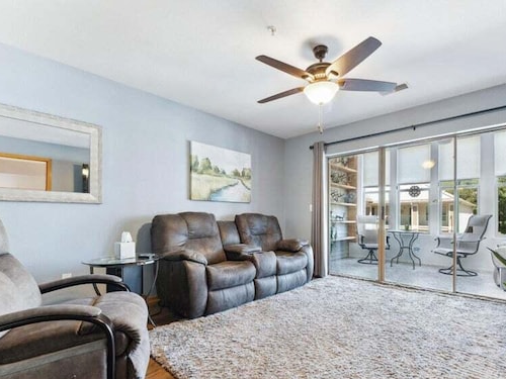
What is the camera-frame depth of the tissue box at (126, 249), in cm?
266.8
